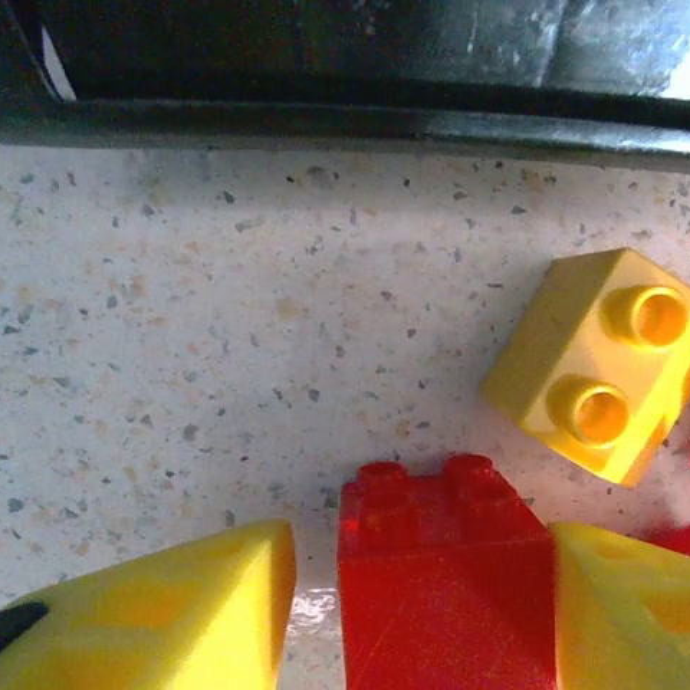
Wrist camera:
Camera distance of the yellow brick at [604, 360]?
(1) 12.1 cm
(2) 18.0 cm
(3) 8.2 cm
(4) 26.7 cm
3
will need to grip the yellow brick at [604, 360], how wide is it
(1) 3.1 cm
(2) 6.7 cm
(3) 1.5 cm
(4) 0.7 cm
1
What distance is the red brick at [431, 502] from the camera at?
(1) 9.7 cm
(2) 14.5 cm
1
